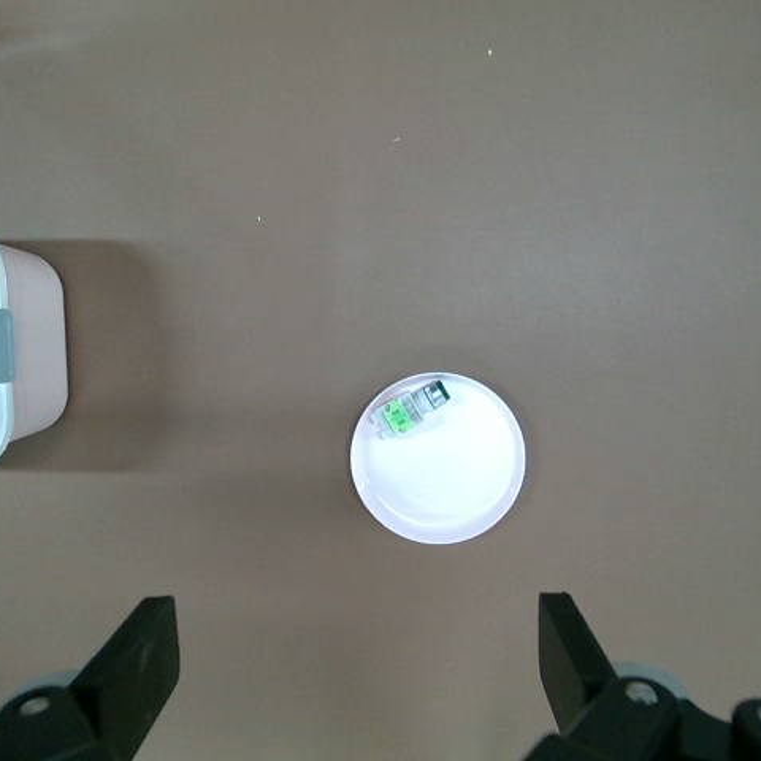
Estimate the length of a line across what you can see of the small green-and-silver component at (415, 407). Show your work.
Real size: about 8.0 cm
Edges: (377, 427), (445, 393)
Size in the image = sqrt((445 - 377)^2 + (427 - 393)^2) = 76 px
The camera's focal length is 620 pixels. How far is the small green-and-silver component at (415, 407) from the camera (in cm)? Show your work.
Distance = focal length * real size / size in the image = 620 * 8.0 / 76 = 65.3 cm
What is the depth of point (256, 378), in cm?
67.2
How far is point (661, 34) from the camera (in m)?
0.614
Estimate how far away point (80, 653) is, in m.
0.714
